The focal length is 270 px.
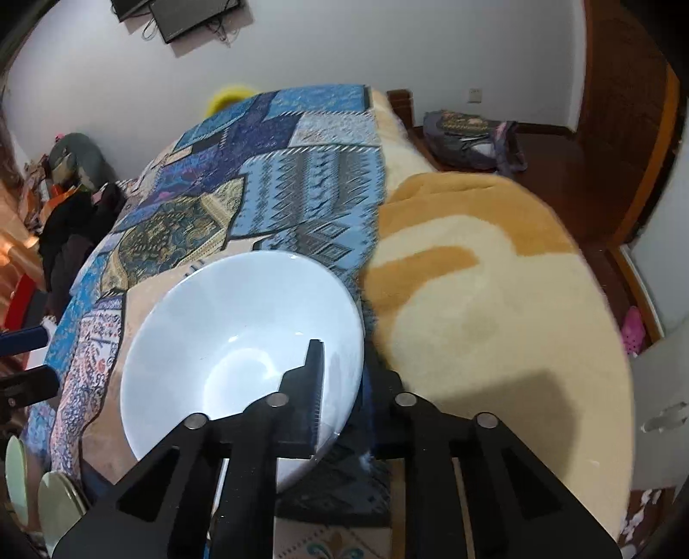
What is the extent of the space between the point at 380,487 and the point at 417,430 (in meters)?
0.06

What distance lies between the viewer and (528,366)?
9.0 centimetres

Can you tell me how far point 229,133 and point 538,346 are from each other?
0.60 meters

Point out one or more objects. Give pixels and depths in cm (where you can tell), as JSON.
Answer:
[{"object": "wall-mounted screen", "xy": [181, 16]}, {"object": "wooden floor", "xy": [555, 168]}, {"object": "white bowl", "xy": [241, 339], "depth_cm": 17.0}, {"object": "bag", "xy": [469, 137], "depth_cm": 92.5}]

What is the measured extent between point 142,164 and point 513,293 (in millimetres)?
1789

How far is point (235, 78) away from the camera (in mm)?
907

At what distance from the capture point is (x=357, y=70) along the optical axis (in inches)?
37.58

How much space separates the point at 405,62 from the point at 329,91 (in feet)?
2.90

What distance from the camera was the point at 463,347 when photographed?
0.11 meters

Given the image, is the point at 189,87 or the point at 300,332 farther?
the point at 189,87

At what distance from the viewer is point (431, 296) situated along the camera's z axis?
0.12 m

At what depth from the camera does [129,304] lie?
215 millimetres

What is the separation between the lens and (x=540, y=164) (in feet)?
3.38

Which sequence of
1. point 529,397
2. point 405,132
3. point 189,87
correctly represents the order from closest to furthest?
point 529,397 → point 405,132 → point 189,87

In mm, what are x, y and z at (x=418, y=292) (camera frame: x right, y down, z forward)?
(41, 3, 130)

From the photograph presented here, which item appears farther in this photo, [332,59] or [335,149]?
[332,59]

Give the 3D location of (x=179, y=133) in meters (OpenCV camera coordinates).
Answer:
(-0.851, -0.824, 1.077)

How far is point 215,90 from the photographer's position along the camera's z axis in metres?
0.94
